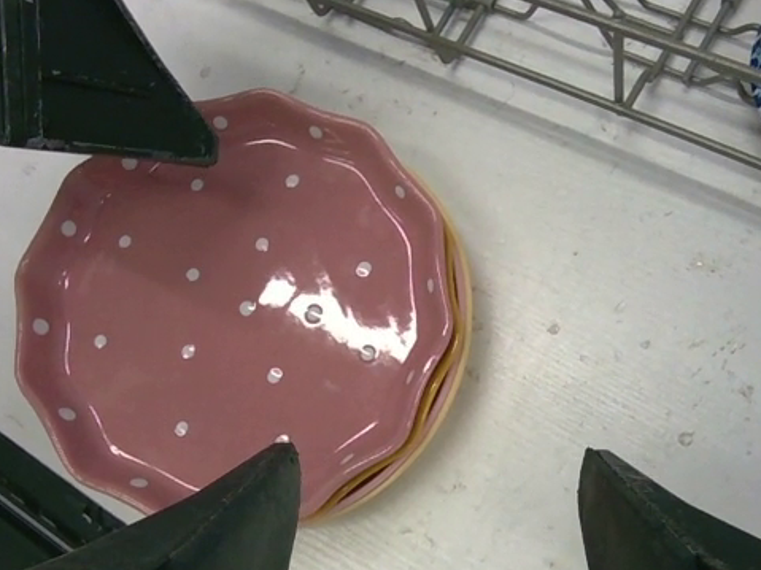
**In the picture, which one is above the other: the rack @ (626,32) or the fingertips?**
the rack @ (626,32)

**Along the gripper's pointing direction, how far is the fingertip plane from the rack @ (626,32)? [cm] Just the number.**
20.0

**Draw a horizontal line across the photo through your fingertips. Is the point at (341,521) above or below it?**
below

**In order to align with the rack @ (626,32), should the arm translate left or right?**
right

